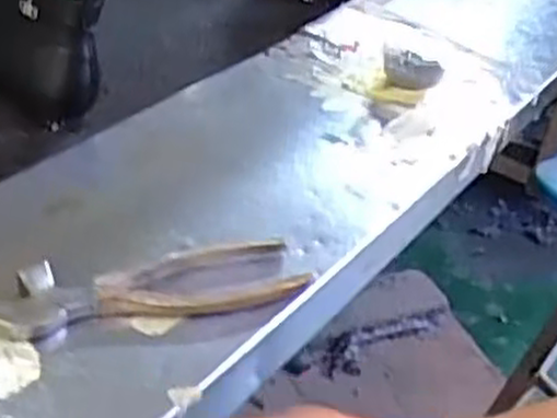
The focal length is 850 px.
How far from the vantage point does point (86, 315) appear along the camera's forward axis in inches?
19.15

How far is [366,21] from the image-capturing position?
0.865 meters

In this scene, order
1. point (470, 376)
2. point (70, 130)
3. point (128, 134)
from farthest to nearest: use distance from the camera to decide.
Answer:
1. point (470, 376)
2. point (70, 130)
3. point (128, 134)

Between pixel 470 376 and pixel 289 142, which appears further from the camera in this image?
pixel 470 376

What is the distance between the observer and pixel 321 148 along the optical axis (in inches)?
26.46

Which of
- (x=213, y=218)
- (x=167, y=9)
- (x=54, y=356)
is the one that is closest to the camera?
(x=54, y=356)

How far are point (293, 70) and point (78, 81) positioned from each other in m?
0.195

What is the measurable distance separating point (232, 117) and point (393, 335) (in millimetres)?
735

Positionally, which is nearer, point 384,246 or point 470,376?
point 384,246

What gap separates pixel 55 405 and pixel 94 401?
0.020 metres

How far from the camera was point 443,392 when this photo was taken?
1.285 metres

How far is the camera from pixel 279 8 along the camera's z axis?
97.2 cm

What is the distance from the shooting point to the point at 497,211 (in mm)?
1783

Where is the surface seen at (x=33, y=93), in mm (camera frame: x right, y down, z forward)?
(-206, -97, 703)

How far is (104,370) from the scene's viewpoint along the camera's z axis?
46.7 centimetres

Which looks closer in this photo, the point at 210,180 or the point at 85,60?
the point at 210,180

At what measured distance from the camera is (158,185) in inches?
23.33

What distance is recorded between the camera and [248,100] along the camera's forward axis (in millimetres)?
713

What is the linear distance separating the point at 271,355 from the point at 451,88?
13.06 inches

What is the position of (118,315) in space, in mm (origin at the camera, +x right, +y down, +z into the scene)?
(-93, 62, 492)

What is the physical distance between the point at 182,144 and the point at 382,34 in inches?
12.39

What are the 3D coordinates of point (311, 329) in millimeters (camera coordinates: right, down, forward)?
(21, 78, 553)

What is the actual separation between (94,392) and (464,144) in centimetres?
39.0
